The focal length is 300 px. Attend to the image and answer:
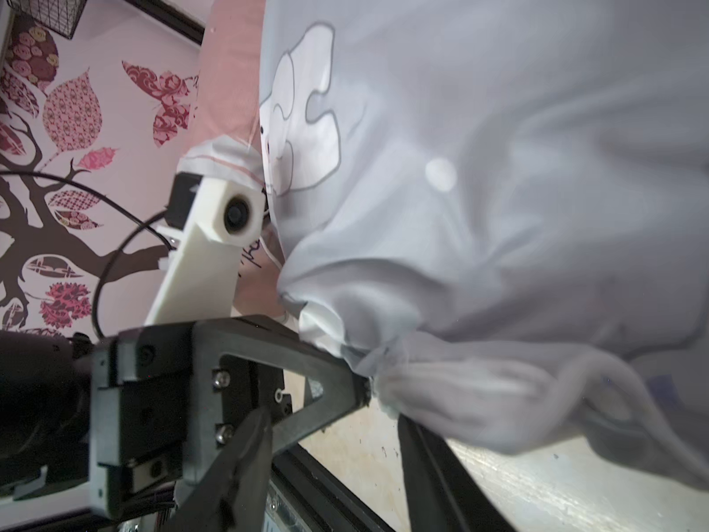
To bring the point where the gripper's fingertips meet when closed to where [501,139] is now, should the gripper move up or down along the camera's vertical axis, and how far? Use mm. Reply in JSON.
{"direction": "up", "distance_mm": 86}

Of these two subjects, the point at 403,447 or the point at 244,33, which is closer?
the point at 403,447

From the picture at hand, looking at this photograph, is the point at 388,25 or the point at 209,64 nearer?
the point at 388,25

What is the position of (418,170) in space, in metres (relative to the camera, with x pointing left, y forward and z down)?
(-0.023, 0.110, -0.033)

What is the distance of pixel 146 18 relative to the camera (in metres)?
0.629

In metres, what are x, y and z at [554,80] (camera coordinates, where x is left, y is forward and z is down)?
(-0.057, 0.089, -0.050)

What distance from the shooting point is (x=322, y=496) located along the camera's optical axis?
0.331 metres

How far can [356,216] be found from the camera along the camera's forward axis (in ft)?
0.453

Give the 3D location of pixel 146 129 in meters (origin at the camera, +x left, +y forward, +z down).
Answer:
(0.468, 0.637, -0.286)

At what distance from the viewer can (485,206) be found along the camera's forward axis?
100mm

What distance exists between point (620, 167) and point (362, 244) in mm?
88

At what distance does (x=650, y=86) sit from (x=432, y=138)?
0.056 meters

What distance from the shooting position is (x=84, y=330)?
1.879 feet

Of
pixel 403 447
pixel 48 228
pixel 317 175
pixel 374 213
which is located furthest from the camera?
pixel 48 228

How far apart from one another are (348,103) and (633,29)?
9.5cm

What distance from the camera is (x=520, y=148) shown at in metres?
0.094

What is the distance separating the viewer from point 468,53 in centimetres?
9.9

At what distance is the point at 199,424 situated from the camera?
0.417 ft

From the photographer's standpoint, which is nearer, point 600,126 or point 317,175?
point 600,126

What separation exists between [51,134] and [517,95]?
79.0 cm

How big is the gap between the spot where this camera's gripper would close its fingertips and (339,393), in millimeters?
19

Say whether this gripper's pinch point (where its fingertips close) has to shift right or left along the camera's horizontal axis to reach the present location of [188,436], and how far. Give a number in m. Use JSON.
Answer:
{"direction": "left", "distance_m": 0.069}

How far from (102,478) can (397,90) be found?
17.7 cm

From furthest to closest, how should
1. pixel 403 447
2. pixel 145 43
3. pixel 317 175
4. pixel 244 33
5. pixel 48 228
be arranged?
pixel 145 43, pixel 48 228, pixel 244 33, pixel 317 175, pixel 403 447

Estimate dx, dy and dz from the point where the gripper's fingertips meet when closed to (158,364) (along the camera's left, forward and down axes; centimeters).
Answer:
(7.7, 2.4, -1.1)

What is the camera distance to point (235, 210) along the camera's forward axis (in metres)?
0.163

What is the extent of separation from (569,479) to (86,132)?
0.854 metres
